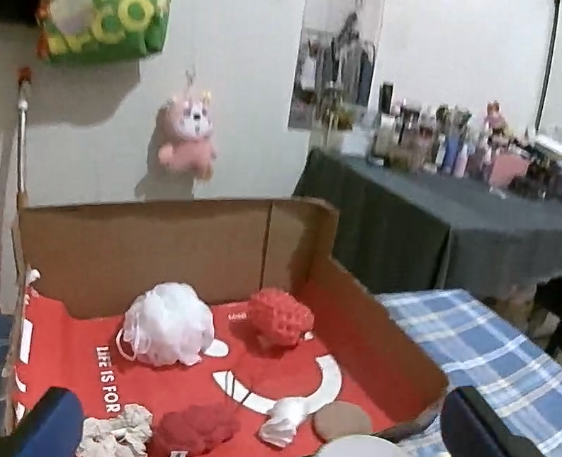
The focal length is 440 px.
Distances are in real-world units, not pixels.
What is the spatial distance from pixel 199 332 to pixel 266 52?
107.9 cm

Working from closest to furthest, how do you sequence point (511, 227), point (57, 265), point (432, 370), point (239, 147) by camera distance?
point (432, 370), point (57, 265), point (511, 227), point (239, 147)

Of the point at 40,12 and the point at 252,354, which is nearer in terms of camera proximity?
the point at 252,354

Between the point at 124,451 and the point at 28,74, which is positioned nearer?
the point at 124,451

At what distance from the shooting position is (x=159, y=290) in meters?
0.416

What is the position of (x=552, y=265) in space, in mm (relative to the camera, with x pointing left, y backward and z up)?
(-829, -1138, -95)

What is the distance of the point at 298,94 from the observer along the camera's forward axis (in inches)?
53.91

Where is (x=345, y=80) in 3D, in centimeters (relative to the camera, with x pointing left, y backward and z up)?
(-22.1, -141.1, 50.4)

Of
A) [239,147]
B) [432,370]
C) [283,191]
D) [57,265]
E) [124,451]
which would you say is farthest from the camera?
[283,191]

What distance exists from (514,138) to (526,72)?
1.270ft

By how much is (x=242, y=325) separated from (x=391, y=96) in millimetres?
1226

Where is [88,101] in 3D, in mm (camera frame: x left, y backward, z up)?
(540, -1119, 371)

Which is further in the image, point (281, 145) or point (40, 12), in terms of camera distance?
point (281, 145)

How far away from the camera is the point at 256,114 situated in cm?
134.2

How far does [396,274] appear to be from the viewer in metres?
1.050

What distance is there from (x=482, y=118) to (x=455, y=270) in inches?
42.86

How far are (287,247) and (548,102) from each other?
190.4cm

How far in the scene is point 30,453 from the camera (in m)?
0.072

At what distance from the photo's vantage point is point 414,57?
147.6 cm

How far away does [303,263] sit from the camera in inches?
21.91

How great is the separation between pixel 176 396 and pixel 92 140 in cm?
100.5

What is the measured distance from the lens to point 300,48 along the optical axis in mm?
1308

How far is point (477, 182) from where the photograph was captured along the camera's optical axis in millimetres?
1441
